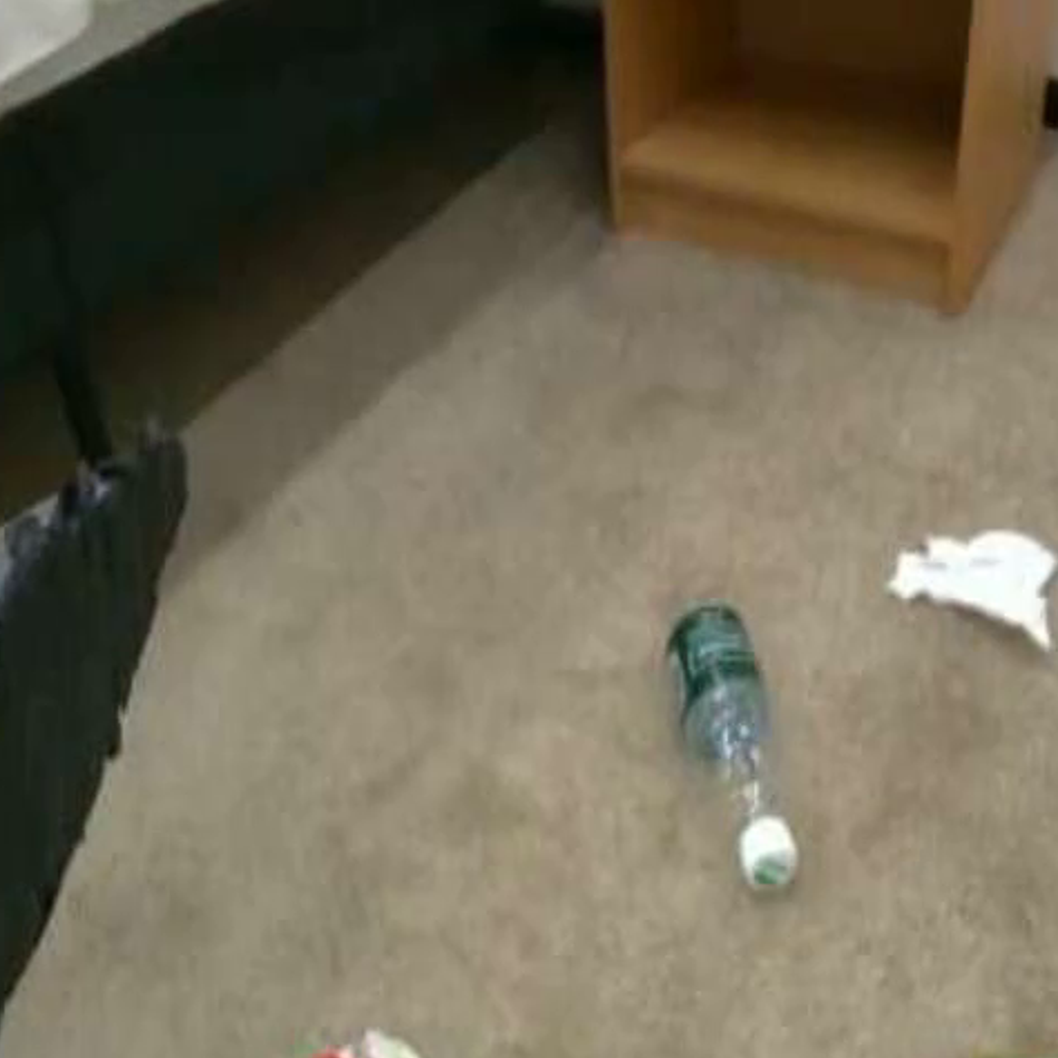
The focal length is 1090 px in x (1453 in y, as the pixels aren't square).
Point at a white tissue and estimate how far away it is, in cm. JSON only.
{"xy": [998, 570], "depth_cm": 79.9}
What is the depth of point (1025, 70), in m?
1.10
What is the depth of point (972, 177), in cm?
100.4
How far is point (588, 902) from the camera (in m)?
0.66
